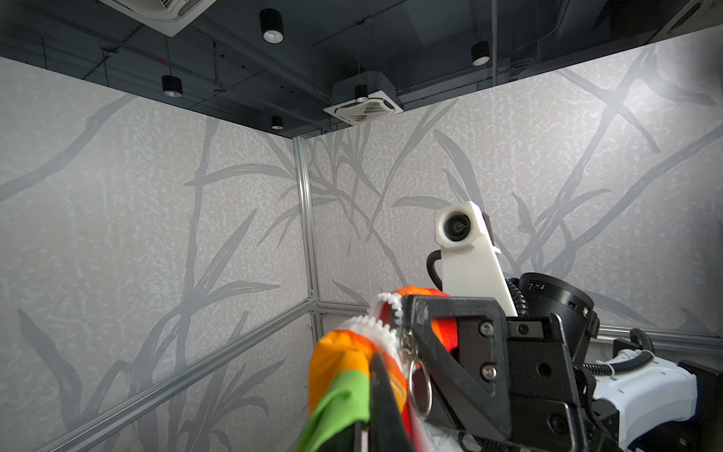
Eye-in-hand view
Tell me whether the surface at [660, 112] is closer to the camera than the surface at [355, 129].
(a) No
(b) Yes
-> b
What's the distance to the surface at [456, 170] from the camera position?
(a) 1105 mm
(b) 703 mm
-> b
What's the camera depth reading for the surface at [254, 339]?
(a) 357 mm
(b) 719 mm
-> b
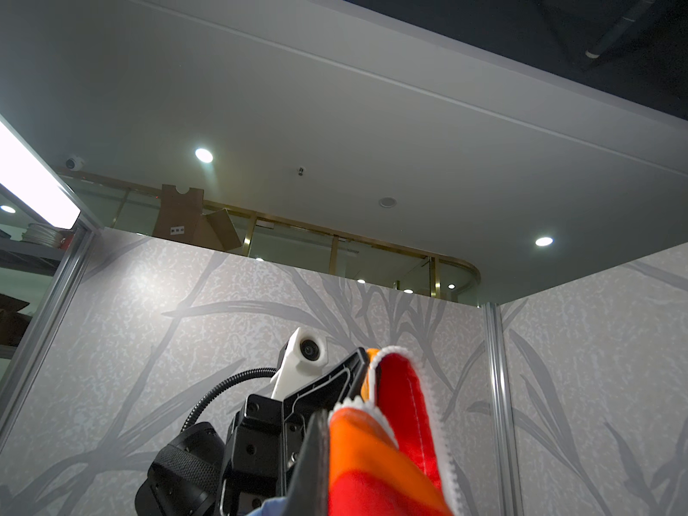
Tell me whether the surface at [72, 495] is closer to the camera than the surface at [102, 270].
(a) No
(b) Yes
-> b
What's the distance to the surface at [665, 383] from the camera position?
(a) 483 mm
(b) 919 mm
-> a
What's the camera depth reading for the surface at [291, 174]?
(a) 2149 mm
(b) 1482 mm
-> a
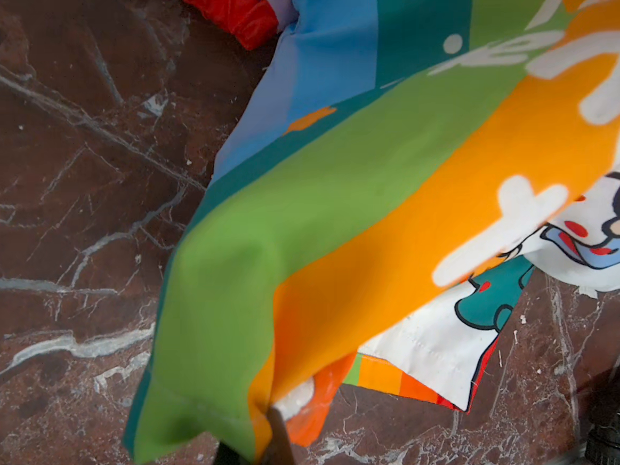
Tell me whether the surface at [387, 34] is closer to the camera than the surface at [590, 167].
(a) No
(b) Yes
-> a
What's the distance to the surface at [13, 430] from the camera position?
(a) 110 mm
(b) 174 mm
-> b
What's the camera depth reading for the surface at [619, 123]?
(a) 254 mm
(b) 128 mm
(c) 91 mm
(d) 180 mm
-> c
